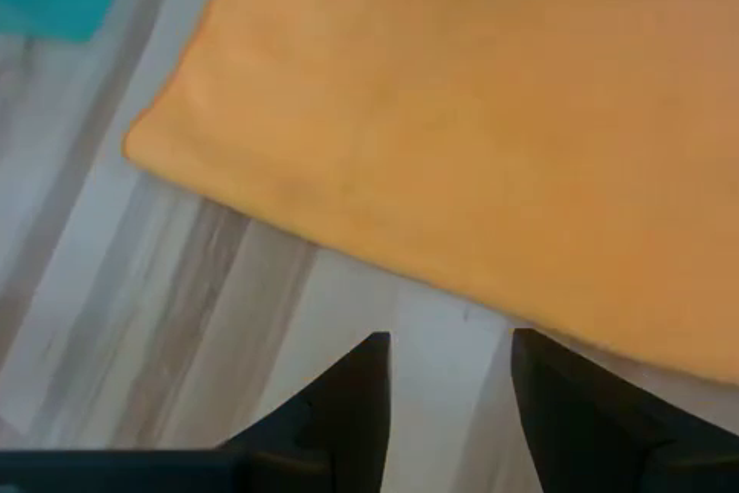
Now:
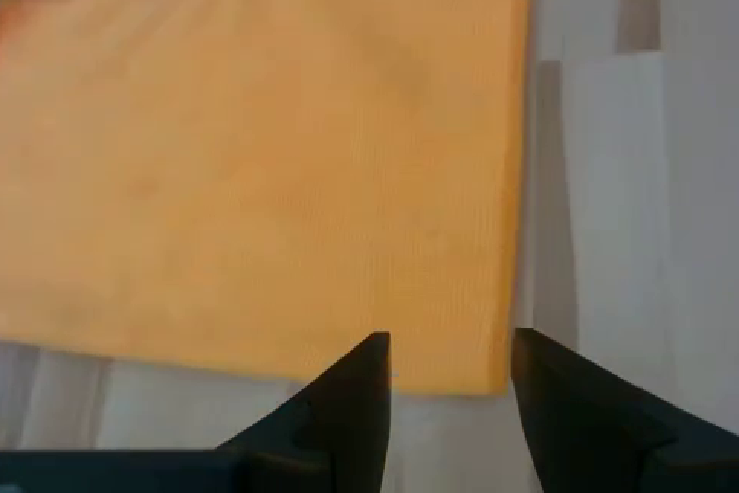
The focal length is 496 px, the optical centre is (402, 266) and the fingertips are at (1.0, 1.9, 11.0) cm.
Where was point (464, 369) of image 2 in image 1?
out of view
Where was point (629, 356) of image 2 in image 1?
out of view
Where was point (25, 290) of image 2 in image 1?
[245, 158]
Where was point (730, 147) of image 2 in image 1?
out of view
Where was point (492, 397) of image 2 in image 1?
out of view
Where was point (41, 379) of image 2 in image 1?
[247, 247]
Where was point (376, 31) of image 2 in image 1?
out of view
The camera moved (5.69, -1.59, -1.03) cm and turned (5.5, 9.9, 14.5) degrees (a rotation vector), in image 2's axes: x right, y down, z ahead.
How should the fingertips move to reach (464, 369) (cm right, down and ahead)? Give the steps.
Same point in image 1: out of view, so can't triangulate
Depth by eye ~ 17.0 cm
Right of the camera = (x - centre x) * depth / focal length = (464 - 402) * 17.0 / 496 = 2.1 cm
Down from the camera = (y - centre y) * depth / focal length = (369 - 266) * 17.0 / 496 = 3.5 cm
Offset = (right, down, depth) - fingertips = (2.1, 3.5, 17.0) - (1.0, 1.9, 11.0) = (1.1, 1.6, 6.0) cm
Between the fingers? no
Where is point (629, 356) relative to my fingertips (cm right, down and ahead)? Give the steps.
Same point in image 1: out of view, so can't triangulate
Depth by eye ~ 15.8 cm
Right of the camera = (x - centre x) * depth / focal length = (629 - 402) * 15.8 / 496 = 7.2 cm
Down from the camera = (y - centre y) * depth / focal length = (356 - 266) * 15.8 / 496 = 2.9 cm
Offset = (right, down, depth) - fingertips = (7.2, 2.9, 15.8) - (1.0, 1.9, 11.0) = (6.2, 1.0, 4.8) cm
Between the fingers? no
